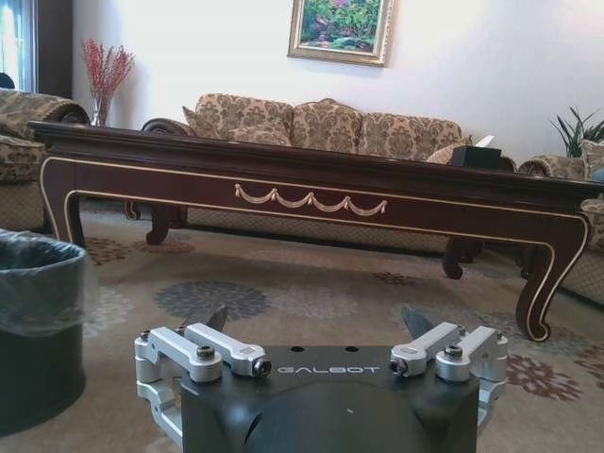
point (109, 68) distance to camera	295.3 cm.
distance point (42, 284) to point (339, 210)	76.6 cm.
point (339, 210) depth from viewpoint	111.3 cm.
distance from camera to point (243, 124)	277.1 cm.
front-most of point (42, 284), point (411, 222)	Point (42, 284).
